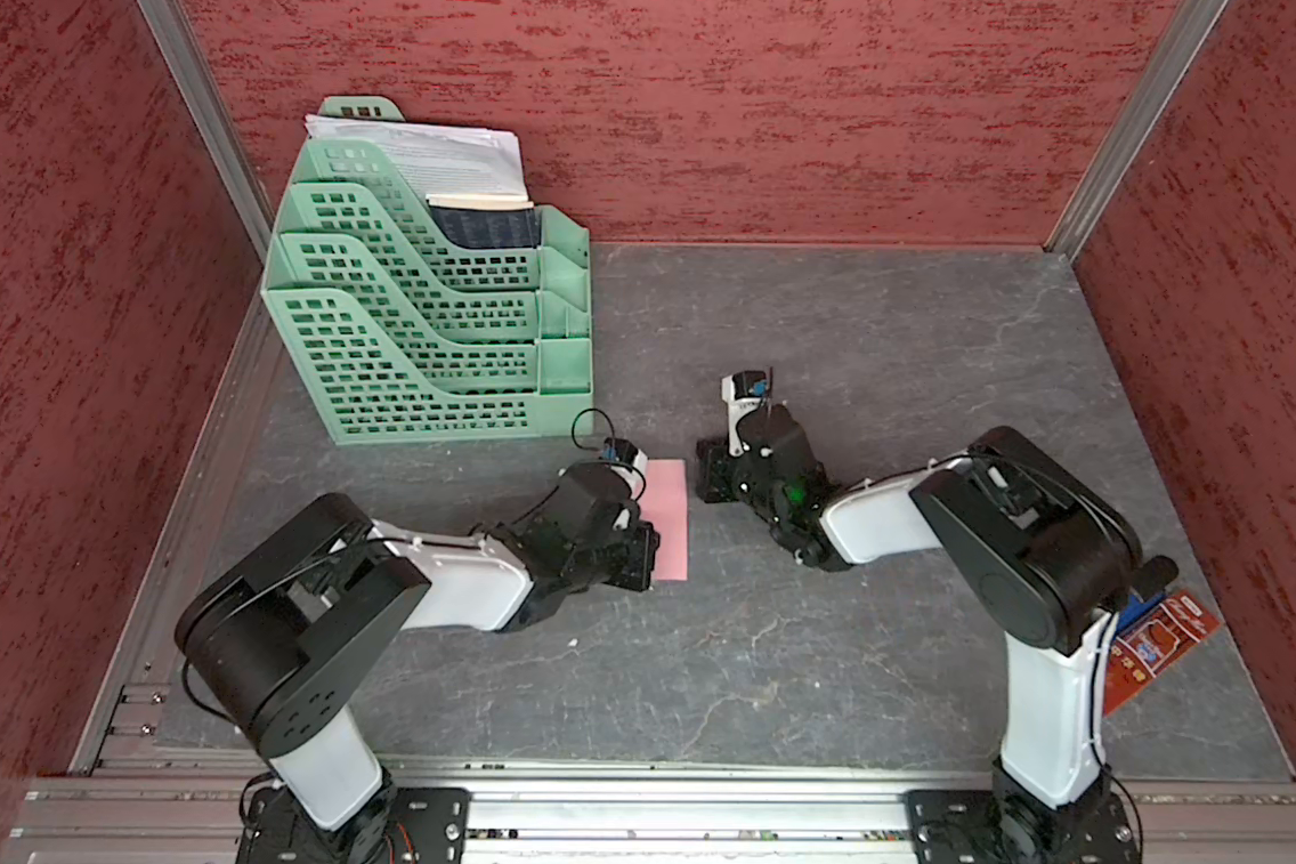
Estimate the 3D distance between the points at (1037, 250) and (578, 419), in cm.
80.9
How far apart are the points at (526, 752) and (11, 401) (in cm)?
57.6
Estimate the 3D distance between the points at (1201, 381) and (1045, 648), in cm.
61.8
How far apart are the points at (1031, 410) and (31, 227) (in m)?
1.132
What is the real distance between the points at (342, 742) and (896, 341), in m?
0.836
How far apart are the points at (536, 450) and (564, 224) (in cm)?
34.5
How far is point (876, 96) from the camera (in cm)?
107.0
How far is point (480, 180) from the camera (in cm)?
100.2
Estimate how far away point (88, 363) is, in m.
0.845
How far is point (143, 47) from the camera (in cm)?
94.8
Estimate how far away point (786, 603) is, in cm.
89.9
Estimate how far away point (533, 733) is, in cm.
81.4
